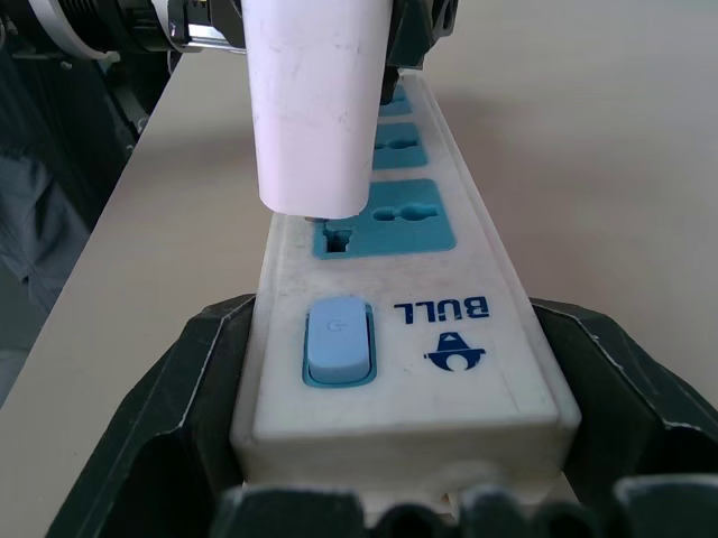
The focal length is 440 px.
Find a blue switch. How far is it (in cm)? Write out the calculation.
Position in the image: (338, 358)
Opposite edges: (306, 341), (369, 341)
Apparent size = 369 - 306 = 63 px
Actual size ≈ 1.1 cm
Distance from the camera = focal length · actual size / apparent size = 440 · 1.1 / 63 = 7.7 cm
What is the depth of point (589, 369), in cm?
6.8
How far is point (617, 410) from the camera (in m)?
0.062
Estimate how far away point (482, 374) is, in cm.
7.2
